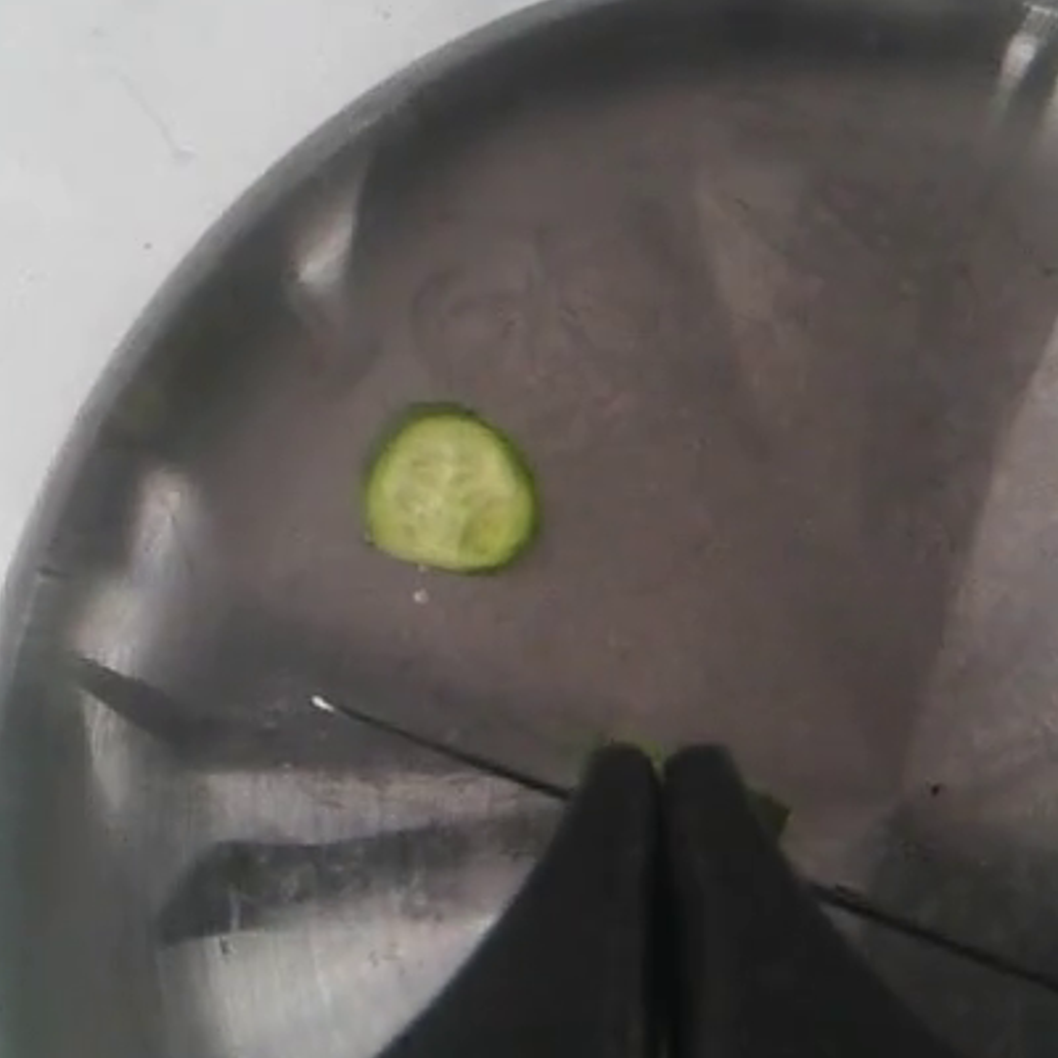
Any idea how far the cut round slice at (453,488) is from the knife at (990,956) (cm)? -> roughly 11.4 centimetres
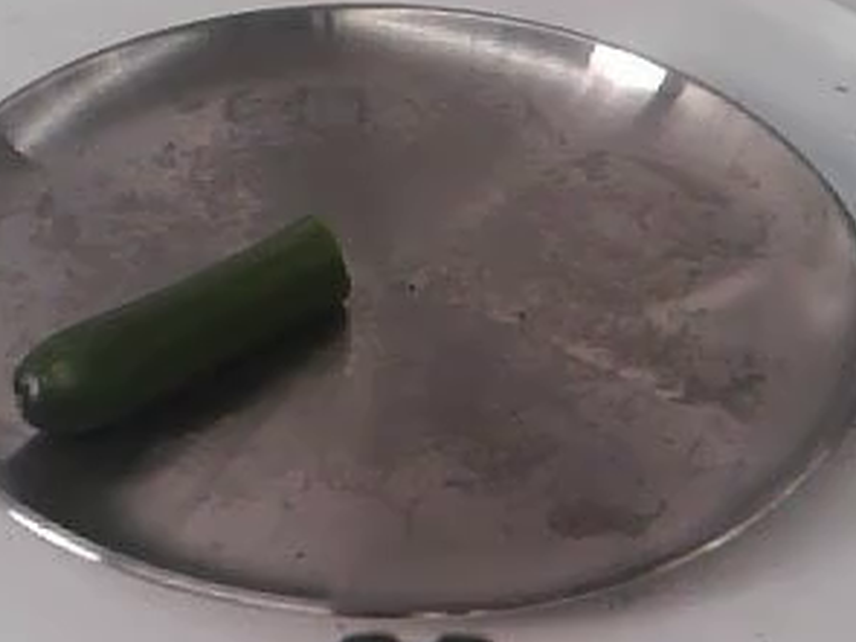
Any idea how far the plate at (634,309) is from the vegetable at (187,321) (cm)? -> roughly 12.1 centimetres
